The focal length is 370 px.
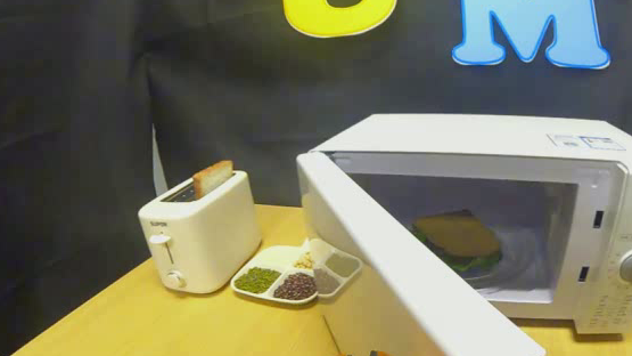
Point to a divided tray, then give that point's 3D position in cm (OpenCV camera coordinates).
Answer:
(296,274), at (-3.4, 17.9, 59.3)

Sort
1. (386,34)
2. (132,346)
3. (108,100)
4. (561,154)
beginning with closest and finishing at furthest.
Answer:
(561,154) < (132,346) < (386,34) < (108,100)

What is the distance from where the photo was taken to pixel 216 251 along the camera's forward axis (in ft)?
1.99

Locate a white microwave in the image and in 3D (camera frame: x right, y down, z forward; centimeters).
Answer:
[604,185], at (28.2, 0.1, 28.9)

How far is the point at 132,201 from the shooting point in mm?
1053

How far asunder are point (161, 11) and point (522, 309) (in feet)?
4.01

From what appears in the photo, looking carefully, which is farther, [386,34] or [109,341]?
[386,34]

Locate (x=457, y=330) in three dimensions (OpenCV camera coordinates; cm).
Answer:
(5.2, 6.5, 12.2)

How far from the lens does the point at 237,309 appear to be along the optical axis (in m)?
0.53

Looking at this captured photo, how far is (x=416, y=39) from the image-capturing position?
75.3 cm

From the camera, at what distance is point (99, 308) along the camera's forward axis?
563 millimetres

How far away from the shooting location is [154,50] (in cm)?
101.6

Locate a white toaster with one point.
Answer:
(199,242)

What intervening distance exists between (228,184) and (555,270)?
0.55 m

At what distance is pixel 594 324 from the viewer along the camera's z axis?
12.35 inches

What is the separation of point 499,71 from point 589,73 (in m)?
0.20

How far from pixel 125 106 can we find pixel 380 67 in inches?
28.91

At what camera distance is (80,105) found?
2.815ft

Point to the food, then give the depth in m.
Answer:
(461,239), 0.469 m

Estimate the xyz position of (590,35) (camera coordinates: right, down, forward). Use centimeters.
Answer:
(55.9, -36.8, 57.8)

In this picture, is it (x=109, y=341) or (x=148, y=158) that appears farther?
(x=148, y=158)
